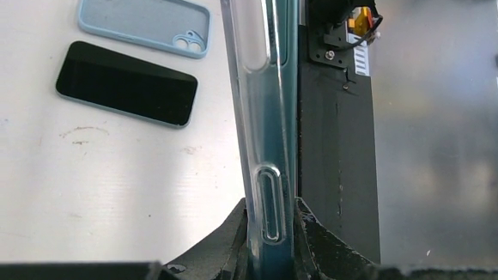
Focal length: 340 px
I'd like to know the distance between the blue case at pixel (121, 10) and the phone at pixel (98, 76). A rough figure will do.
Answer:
4 inches
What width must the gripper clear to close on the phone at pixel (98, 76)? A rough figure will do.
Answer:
Roughly 3 inches.
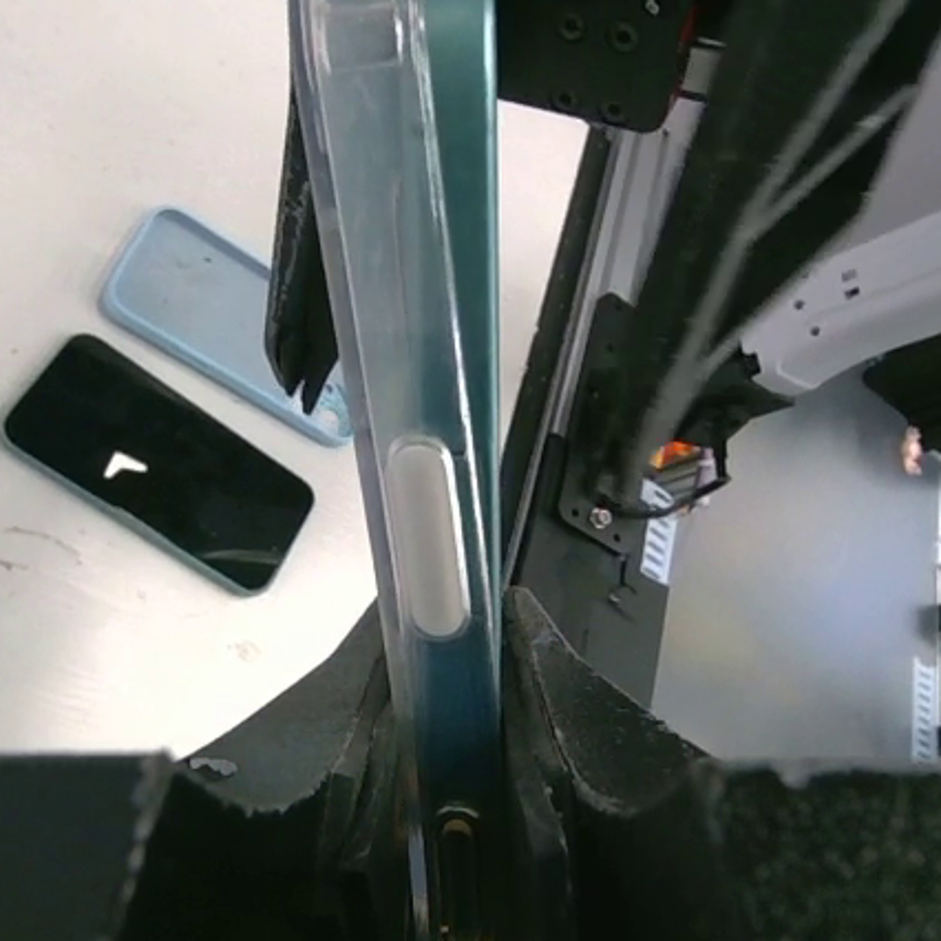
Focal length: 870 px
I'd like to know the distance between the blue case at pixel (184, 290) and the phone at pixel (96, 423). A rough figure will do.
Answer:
3 inches
